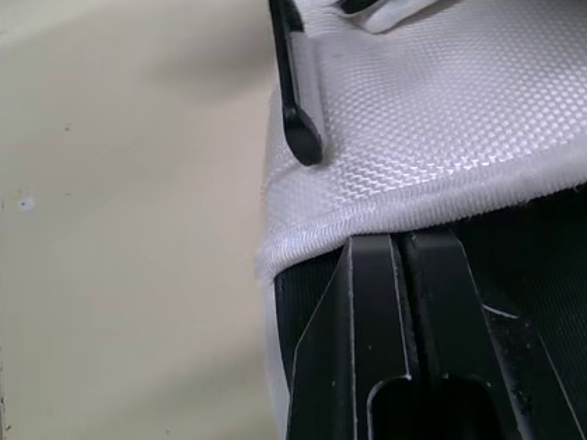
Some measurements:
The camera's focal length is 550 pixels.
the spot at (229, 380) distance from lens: 4.6 inches
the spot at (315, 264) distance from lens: 3.9 inches
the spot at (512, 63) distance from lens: 3.8 inches
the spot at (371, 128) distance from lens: 4.0 inches
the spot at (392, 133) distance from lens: 3.9 inches
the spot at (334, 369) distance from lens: 2.5 inches
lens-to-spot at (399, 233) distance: 3.5 inches
